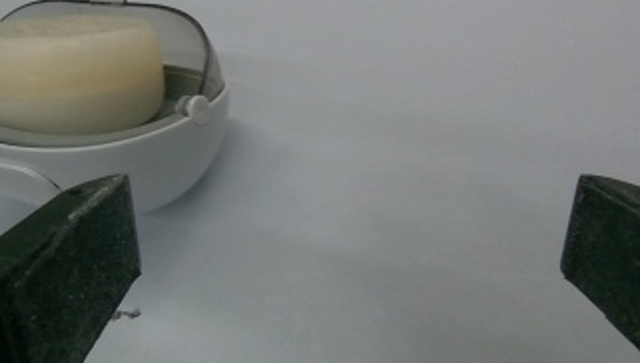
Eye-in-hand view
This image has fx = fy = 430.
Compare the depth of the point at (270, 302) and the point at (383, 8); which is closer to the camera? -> It's the point at (270, 302).
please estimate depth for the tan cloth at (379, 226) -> I can't find the tan cloth in this picture.
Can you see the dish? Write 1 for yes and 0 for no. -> 1
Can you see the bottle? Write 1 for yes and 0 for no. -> 0
